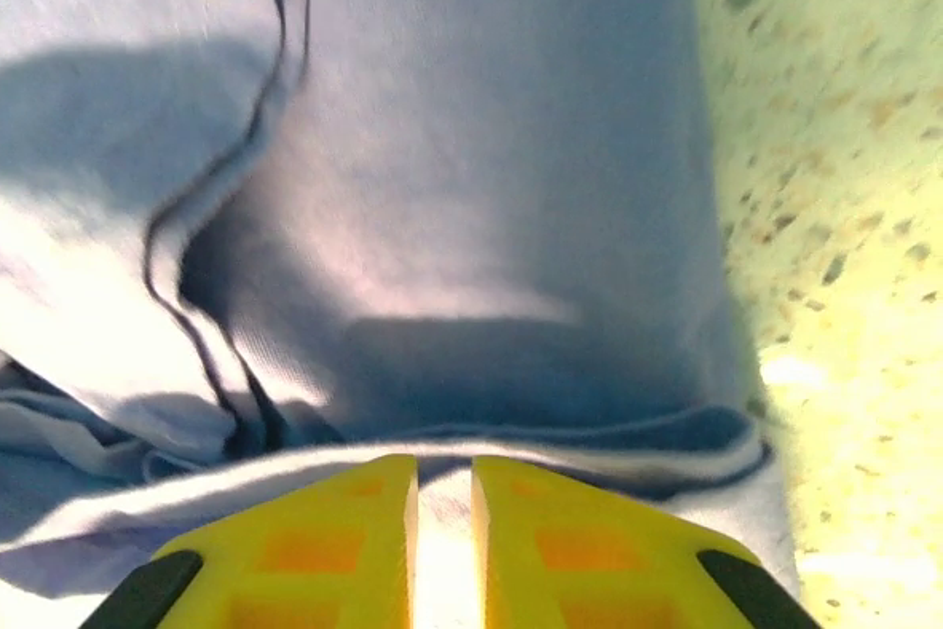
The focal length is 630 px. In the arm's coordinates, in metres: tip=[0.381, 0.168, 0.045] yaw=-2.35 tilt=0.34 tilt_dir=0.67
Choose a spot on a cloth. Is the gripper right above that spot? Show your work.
Cloth: pixel (316, 174)
Spot straight below the gripper: (479, 409)
Error right in the picture ~ -0.032 m
Error up in the picture ~ 0.037 m
Picture right, in the arm's axes = (cos(yaw), sin(yaw)) = (cos(-2.35), sin(-2.35)) = (-0.703, -0.711)
Picture up, in the arm's axes = (-sin(yaw), cos(yaw)) = (0.711, -0.703)
Move = error right * picture right + error up * picture up = -0.032 * (-0.703, -0.711) + 0.037 * (0.711, -0.703) = (0.049, -0.003) m
Goal = tip + move = (0.381, 0.168) + (0.049, -0.003) = (0.430, 0.165) m
Length of the move = sqrt(0.049**2 + (-0.003)**2) = 0.049 m
Lined up (within 0.02 m)? 0.049 >= 0.02, so no
